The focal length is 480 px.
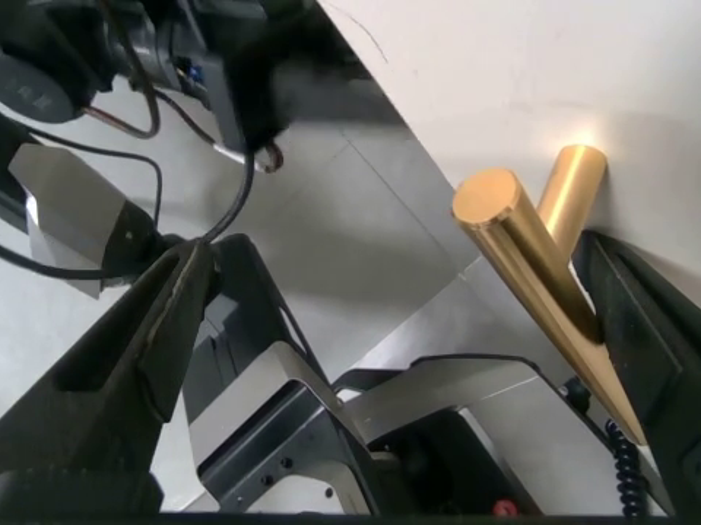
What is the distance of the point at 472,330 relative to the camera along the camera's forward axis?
0.882 meters

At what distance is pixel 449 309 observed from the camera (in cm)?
90.9

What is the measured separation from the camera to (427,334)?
0.931 m

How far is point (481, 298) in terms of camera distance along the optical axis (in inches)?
35.32

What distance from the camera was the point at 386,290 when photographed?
0.884 meters

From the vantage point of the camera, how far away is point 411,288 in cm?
88.9
